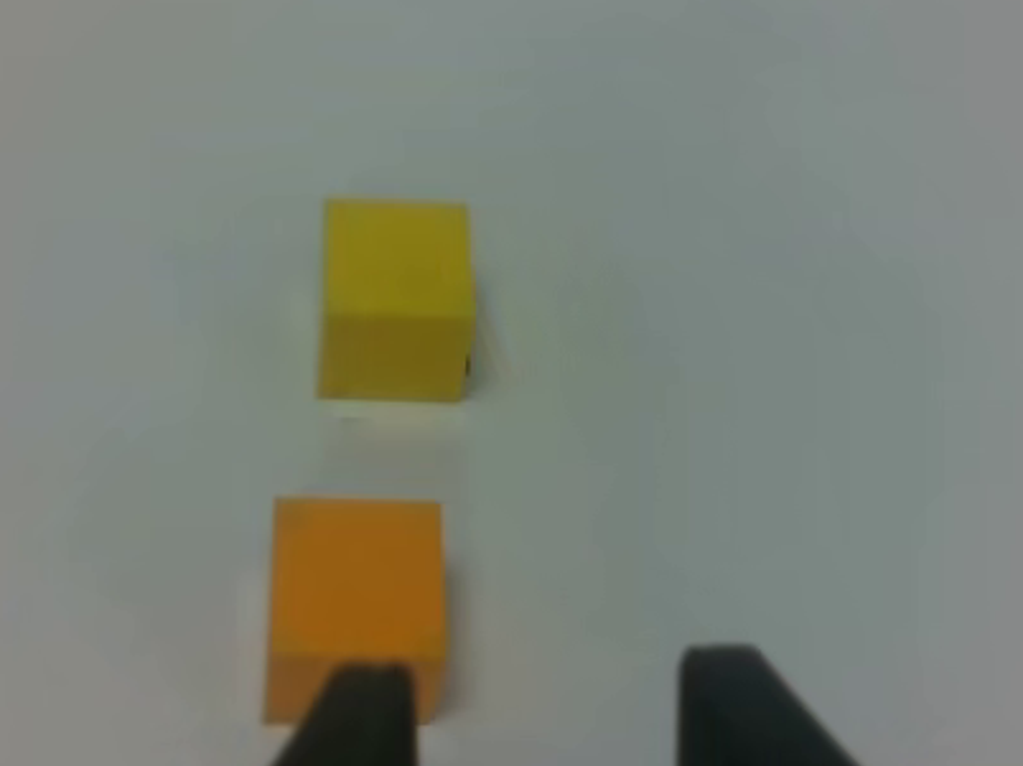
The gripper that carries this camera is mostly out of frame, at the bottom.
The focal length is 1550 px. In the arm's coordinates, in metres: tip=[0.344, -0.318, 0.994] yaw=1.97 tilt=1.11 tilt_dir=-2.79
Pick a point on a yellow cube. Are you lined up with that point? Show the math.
Yellow cube: pixel (400, 283)
Where the gripper would land if lowered vertically: below the image
Error right in the image: about 0.004 m
Error up in the image: about 0.223 m
Image right, in the arm's axes = (cos(yaw), sin(yaw)) = (cos(1.97), sin(1.97)) = (-0.389, 0.921)
Image up, in the arm's axes = (-sin(yaw), cos(yaw)) = (-0.921, -0.389)
Move = error right * image right + error up * image up = 0.004 * (-0.389, 0.921) + 0.223 * (-0.921, -0.389) = (-0.207, -0.083) m
Target = tip + move = (0.344, -0.318) + (-0.207, -0.083) = (0.137, -0.401) m
Length of the move = sqrt((-0.207)^2 + (-0.083)^2) = 0.223 m
Lined up (within 0.02 m)? 0.223 >= 0.02, so no
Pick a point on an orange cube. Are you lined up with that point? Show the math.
Orange cube: pixel (360, 594)
Where the gripper would land if lowered vertically: below the image
Error right in the image: about -0.003 m
Error up in the image: about 0.132 m
Image right, in the arm's axes = (cos(yaw), sin(yaw)) = (cos(1.97), sin(1.97)) = (-0.389, 0.921)
Image up, in the arm's axes = (-sin(yaw), cos(yaw)) = (-0.921, -0.389)
Move = error right * image right + error up * image up = -0.003 * (-0.389, 0.921) + 0.132 * (-0.921, -0.389) = (-0.120, -0.054) m
Target = tip + move = (0.344, -0.318) + (-0.120, -0.054) = (0.224, -0.372) m
Length of the move = sqrt((-0.120)^2 + (-0.054)^2) = 0.132 m
Lined up (within 0.02 m)? 0.132 >= 0.02, so no
